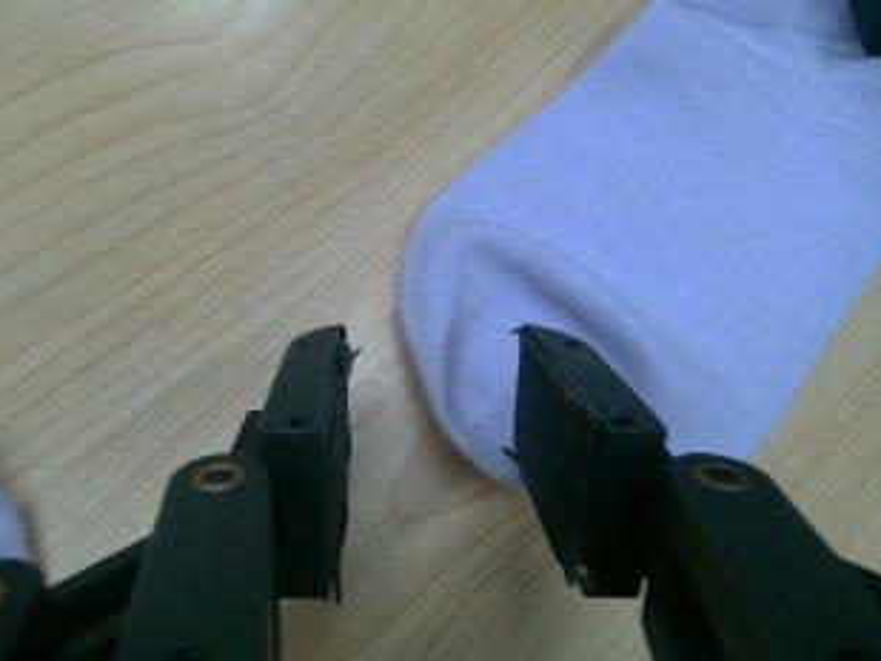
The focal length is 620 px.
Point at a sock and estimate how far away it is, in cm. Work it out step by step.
Position in the image: (674, 223)
Edge pixels: (543, 112), (825, 338)
Span in the image = √((825 - 543)² + (338 - 112)²) = 361 px
Physical span ≈ 8.1 cm
Depth = focal length × physical span / span in the image = 620 × 8.1 / 361 = 13.9 cm
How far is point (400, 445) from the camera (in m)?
0.119
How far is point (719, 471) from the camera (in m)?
0.070
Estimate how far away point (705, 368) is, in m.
0.124
